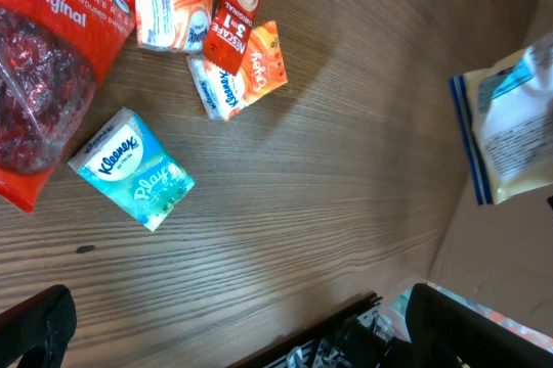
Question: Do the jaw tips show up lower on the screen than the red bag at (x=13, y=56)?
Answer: Yes

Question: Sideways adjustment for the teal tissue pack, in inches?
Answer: Left: 3 inches

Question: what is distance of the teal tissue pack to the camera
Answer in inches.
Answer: ~8 inches

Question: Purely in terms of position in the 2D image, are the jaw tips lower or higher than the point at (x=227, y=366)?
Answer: Higher

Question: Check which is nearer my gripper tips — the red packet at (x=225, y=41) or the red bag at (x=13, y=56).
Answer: The red bag

